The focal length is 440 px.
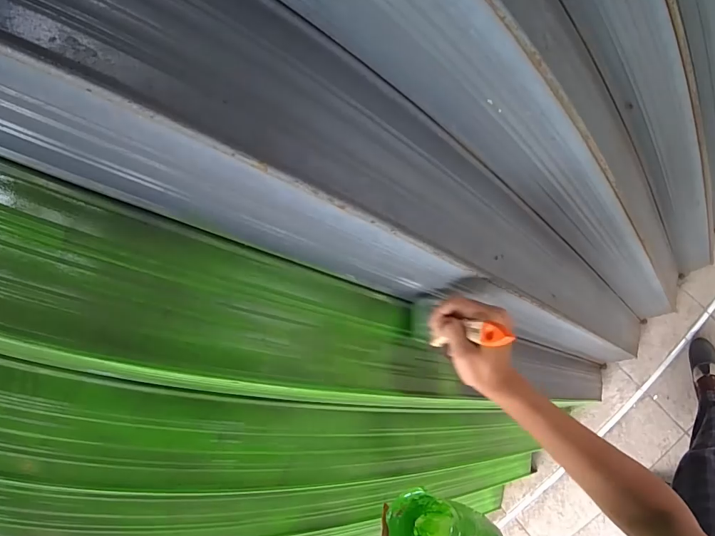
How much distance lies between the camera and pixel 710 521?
1.237ft

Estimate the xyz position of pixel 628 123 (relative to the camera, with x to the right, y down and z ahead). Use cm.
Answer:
(34.7, -20.0, 47.7)

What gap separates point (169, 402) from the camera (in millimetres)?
377

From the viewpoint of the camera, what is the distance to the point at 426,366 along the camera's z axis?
0.511 m

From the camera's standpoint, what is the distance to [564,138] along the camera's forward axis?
1.228 feet

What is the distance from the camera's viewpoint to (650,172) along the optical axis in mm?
579

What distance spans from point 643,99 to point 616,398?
0.939 m

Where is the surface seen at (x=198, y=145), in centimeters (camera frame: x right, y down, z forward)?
(-9.3, -6.9, 23.3)

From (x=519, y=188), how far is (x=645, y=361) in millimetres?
897

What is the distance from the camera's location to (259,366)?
1.227ft

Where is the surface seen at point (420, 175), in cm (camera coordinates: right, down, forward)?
(5.1, -7.7, 36.0)

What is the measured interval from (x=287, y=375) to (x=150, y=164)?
0.225 meters

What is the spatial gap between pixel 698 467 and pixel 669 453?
0.527 m

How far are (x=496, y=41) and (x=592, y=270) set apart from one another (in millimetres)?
552

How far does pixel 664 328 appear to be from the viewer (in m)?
1.005

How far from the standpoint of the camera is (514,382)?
0.400 metres

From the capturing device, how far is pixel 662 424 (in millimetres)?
946

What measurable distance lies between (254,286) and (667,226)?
2.618 feet

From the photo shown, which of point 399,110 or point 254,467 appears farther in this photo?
point 254,467
